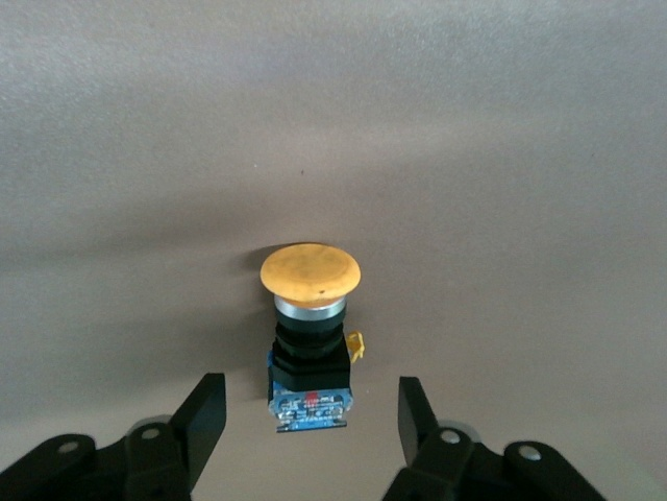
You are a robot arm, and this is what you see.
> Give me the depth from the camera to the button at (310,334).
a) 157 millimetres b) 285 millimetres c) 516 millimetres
a
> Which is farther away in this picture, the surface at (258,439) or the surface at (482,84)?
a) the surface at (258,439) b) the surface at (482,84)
a
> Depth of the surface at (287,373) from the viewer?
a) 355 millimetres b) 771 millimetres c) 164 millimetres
c
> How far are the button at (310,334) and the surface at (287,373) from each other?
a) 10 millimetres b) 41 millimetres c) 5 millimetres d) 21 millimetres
d
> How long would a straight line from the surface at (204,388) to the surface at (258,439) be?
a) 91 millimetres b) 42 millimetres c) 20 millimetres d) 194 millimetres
a
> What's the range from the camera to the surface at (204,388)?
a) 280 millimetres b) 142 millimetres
b
